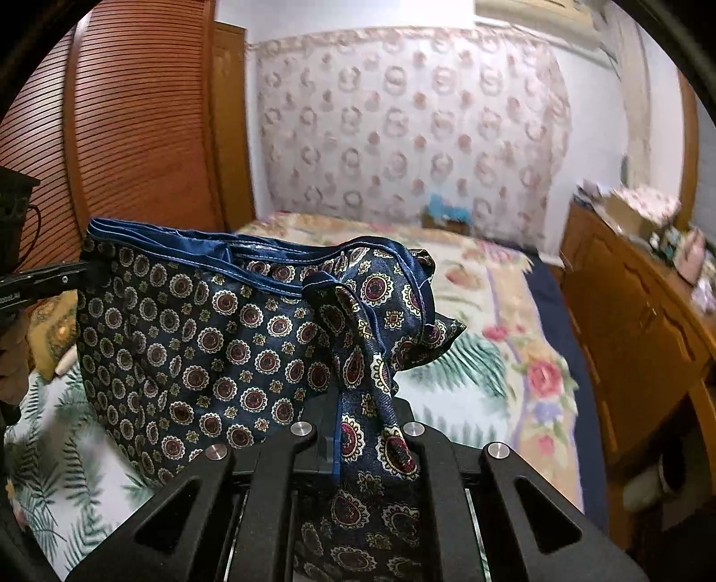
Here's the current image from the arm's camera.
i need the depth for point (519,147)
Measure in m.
1.163 m
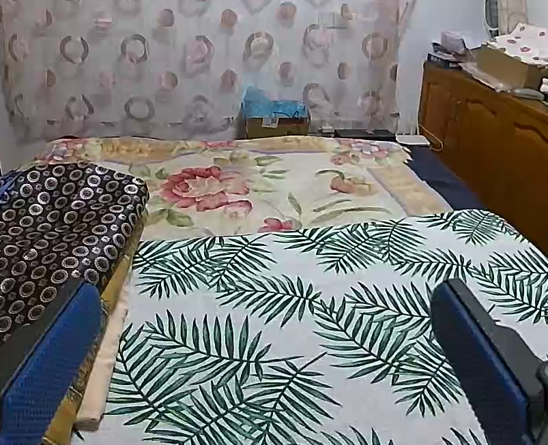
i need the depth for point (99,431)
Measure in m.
0.268 m
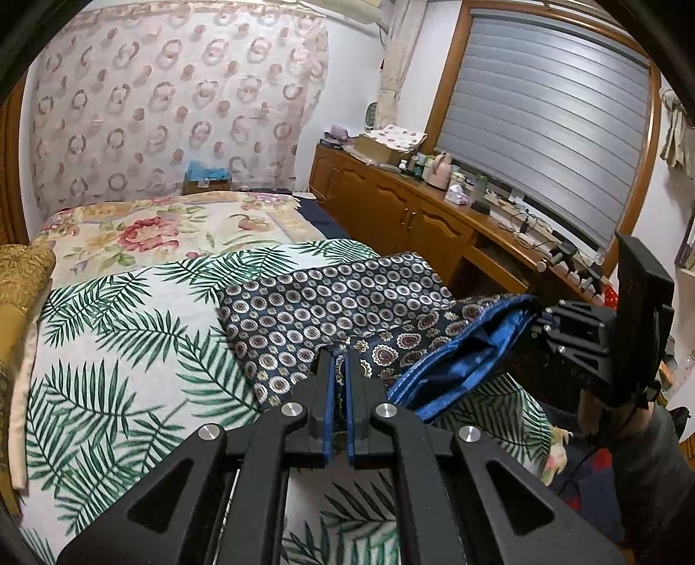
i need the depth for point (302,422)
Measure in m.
0.075 m
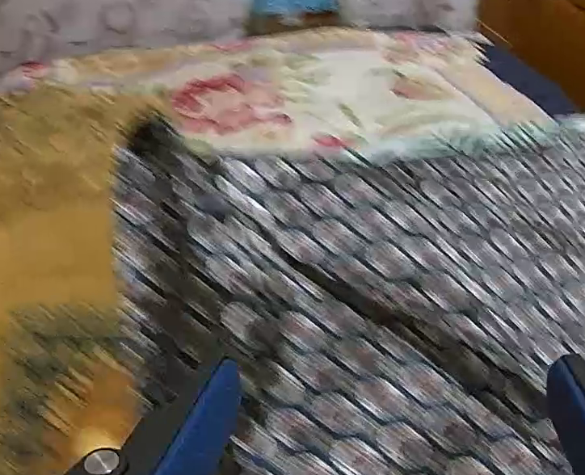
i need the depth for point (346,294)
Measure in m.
0.248 m
